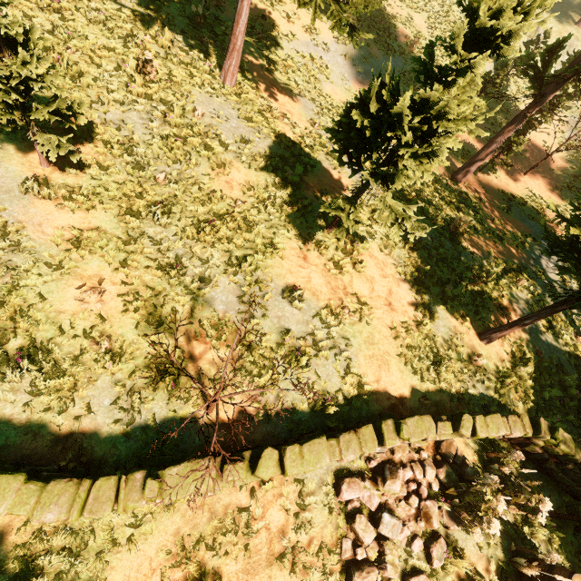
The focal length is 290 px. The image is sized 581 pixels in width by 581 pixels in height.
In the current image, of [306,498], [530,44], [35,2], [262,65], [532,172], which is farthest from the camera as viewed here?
[530,44]

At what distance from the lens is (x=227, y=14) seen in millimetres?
13516

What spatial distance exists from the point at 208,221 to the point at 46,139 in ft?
12.0

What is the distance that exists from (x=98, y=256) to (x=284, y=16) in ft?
56.3

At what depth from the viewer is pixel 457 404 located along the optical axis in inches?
311

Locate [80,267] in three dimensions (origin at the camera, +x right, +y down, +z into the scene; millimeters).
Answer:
(-4490, -495, 6207)

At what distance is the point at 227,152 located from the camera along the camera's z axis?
929 cm

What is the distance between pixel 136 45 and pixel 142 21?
1643 mm

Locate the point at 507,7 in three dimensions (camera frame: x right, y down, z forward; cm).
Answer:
(315, -411, 422)

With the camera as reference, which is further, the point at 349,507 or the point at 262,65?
the point at 262,65

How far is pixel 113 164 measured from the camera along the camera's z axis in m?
7.62

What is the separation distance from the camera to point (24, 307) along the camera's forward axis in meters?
5.51

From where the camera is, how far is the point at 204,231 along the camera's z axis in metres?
7.74

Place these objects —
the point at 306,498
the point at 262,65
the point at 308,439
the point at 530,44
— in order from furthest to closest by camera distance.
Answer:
the point at 530,44, the point at 262,65, the point at 306,498, the point at 308,439

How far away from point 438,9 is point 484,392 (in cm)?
3288

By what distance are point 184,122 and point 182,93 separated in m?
1.27

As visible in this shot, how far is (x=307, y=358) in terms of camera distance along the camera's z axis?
21.1ft

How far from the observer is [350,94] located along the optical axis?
1698cm

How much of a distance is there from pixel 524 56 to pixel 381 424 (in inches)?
750

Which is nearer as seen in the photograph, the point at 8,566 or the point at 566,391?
the point at 8,566

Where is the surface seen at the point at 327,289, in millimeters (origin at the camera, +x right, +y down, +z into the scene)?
(1039, -38, 8211)

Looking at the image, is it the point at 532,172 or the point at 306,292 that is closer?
the point at 306,292

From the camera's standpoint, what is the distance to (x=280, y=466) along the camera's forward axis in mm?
5039
